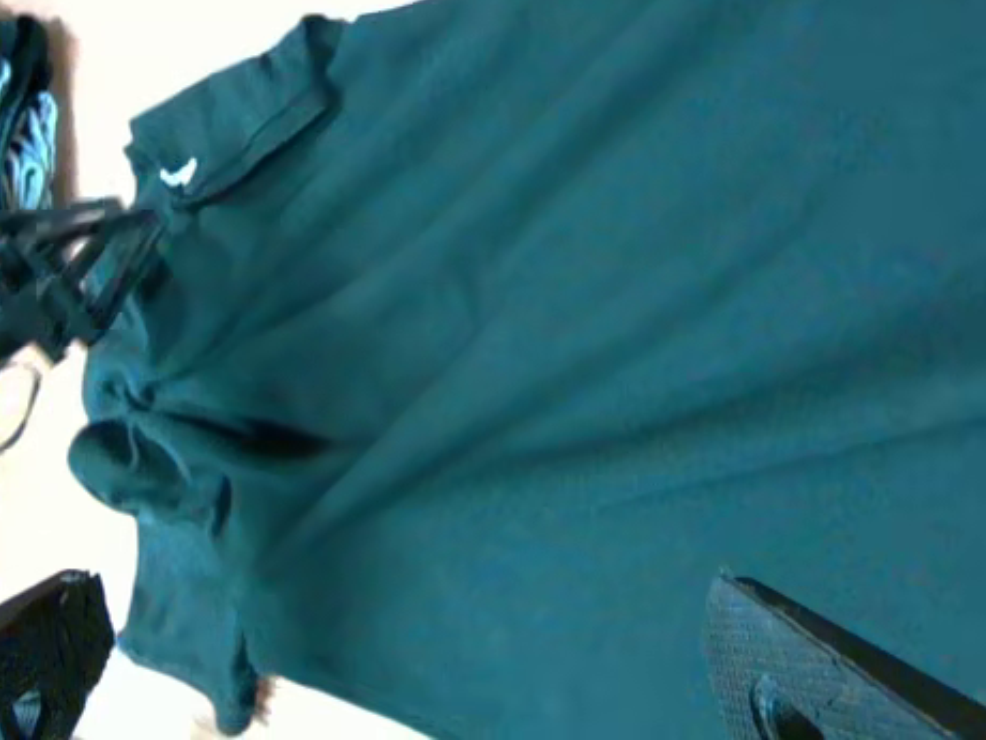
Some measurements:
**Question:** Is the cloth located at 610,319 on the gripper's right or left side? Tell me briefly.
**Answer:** Looks like right.

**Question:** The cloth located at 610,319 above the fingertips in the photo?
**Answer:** Yes.

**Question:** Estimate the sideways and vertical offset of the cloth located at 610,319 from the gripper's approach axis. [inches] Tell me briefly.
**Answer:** Go 3.4 inches right and 1.6 inches down.

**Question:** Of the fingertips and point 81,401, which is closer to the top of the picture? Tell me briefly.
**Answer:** Point 81,401 is closer to the top edge than the fingertips.

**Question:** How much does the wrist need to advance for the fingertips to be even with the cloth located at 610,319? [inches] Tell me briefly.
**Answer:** Close to 8.2 inches.

